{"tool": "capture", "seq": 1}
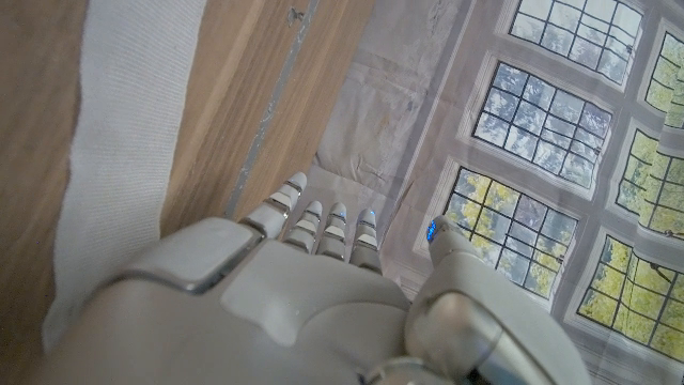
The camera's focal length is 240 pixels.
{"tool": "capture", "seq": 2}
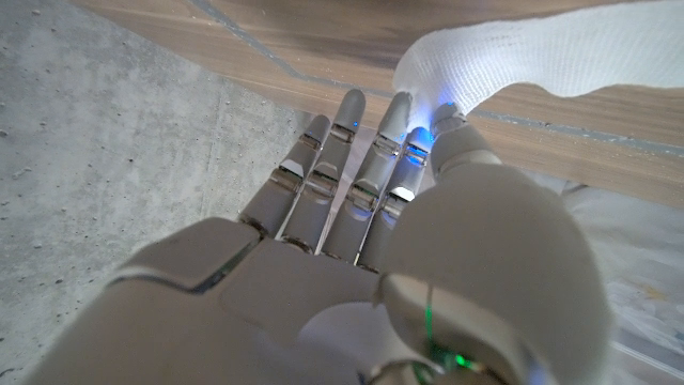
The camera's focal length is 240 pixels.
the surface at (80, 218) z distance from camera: 12 in
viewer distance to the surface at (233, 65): 12 in
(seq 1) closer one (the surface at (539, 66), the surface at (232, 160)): The surface at (232, 160)
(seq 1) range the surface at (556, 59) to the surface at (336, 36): 19 in
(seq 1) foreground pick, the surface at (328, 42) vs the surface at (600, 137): The surface at (328, 42)
